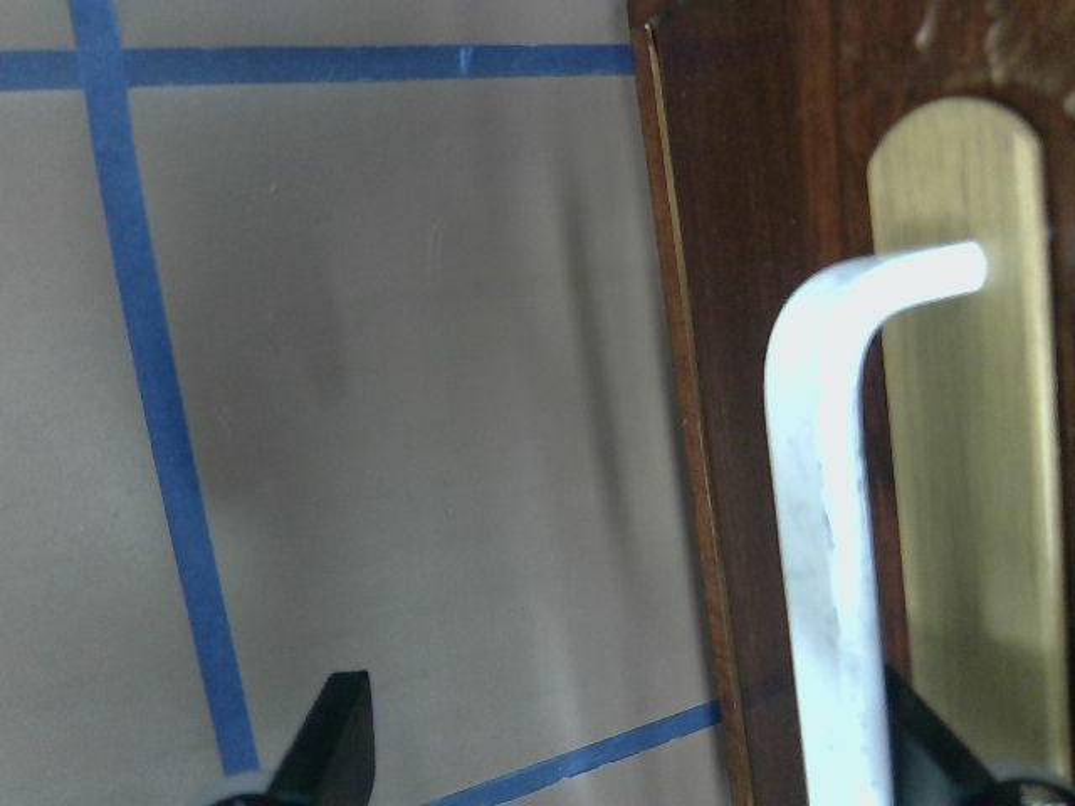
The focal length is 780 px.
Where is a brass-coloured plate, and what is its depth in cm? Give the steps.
Position in the image: (958, 168)
Edge pixels: (950, 99), (994, 758)
Span in pixels = √((994 − 950)² + (758 − 99)²) = 660 px
Real span ≈ 13.1 cm
Depth = focal length × real span ÷ span in pixels = 780 × 13.1 ÷ 660 = 15.5 cm
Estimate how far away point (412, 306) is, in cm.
24.2
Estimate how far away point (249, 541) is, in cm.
23.1
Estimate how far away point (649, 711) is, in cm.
28.9
